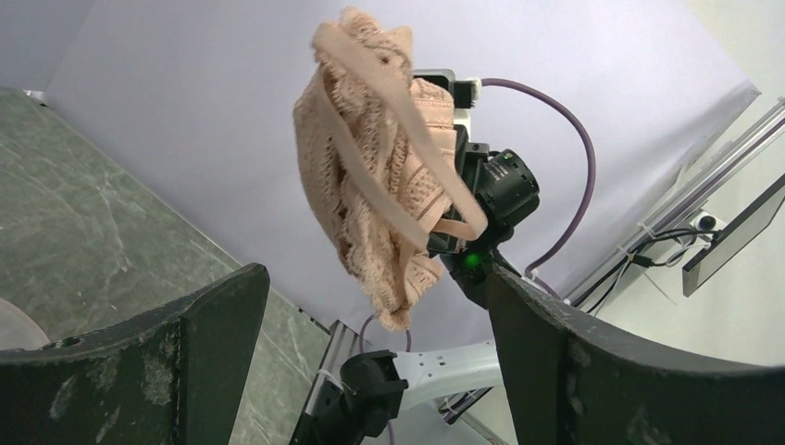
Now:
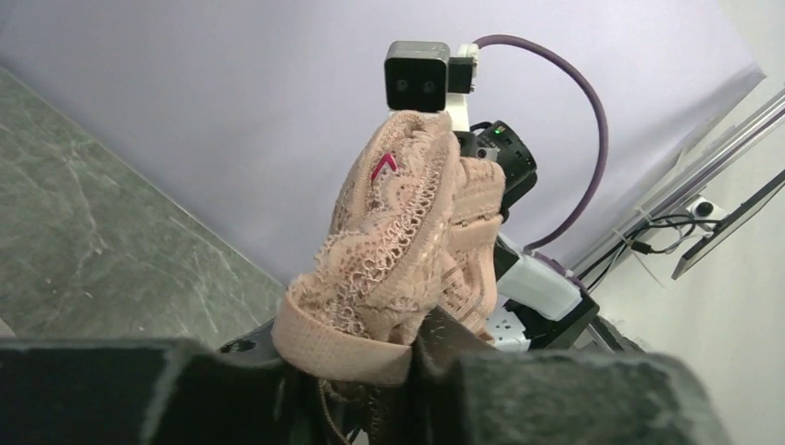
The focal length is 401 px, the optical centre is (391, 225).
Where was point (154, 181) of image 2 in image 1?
[177, 208]
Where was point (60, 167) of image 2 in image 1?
[94, 195]
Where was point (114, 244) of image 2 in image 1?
[138, 263]
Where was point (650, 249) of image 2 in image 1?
[651, 263]
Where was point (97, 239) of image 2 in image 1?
[123, 258]
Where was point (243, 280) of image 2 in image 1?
hidden
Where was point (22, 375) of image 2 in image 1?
on the gripper
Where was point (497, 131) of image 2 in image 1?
moved
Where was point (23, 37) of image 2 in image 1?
[69, 84]
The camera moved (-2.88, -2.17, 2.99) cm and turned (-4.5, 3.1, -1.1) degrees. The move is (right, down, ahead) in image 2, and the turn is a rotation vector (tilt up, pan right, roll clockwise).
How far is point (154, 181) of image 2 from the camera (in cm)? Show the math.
Match in image 1: (177, 208)
Lens distortion: small
Without the rotation = (177, 208) rotated by (4.5, -3.1, 1.1) degrees = (147, 171)
Parallax in y = 171 − 181 = -10 px
Pixels from centre = 171 − 225 = -54 px
Depth = (focal length × move down − pixels from centre × move ahead) / parallax = (401 × (-2.17) − (-54) × 2.99) / (-10) = (-870.17 − (-161.46)) / (-10) = -708.71 / (-10) = 70.9 cm
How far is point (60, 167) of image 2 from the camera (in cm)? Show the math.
Match in image 1: (94, 195)
Lens distortion: small
Without the rotation = (94, 195) rotated by (4.5, -3.1, 1.1) degrees = (57, 155)
Parallax in y = 155 − 167 = -12 px
Pixels from centre = 155 − 225 = -70 px
Depth = (focal length × move down − pixels from centre × move ahead) / parallax = (401 × (-2.17) − (-70) × 2.99) / (-12) = (-870.17 − (-209.3)) / (-12) = -660.87 / (-12) = 55.1 cm
